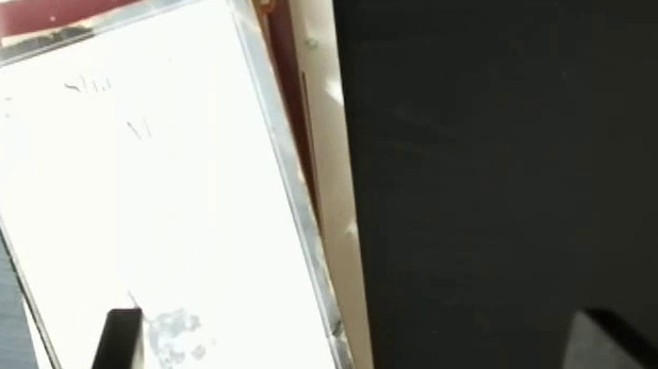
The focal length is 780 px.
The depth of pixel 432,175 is 30.1 cm.
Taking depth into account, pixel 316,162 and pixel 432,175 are 4.4 cm apart.
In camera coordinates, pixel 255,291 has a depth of 26.2 cm.
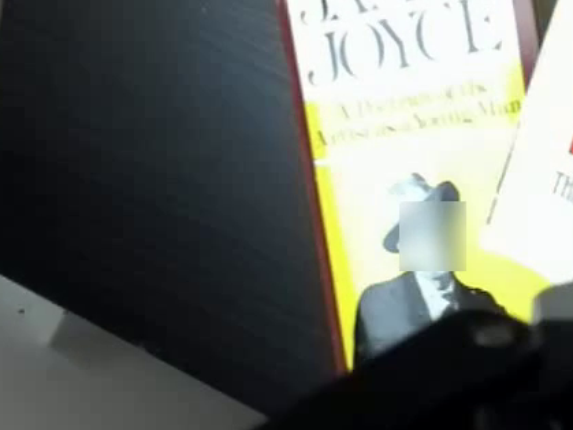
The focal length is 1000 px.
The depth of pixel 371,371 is 11.5 cm.
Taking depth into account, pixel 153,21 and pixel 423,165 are 16.0 cm apart.
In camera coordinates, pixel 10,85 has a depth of 49.9 cm.
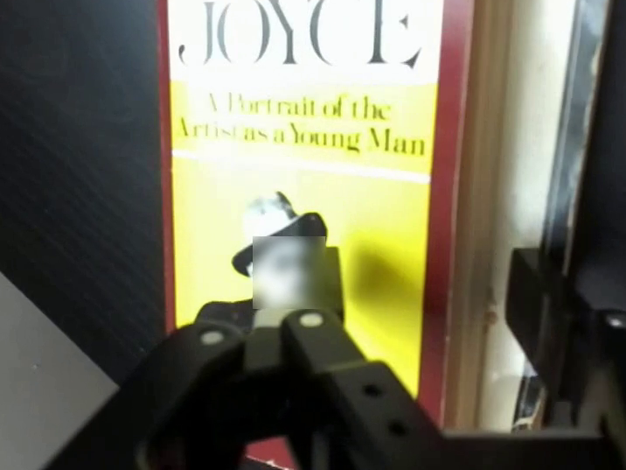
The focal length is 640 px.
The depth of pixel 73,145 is 26.0 cm.
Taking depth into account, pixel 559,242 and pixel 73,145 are 18.9 cm apart.
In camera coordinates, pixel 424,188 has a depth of 16.6 cm.
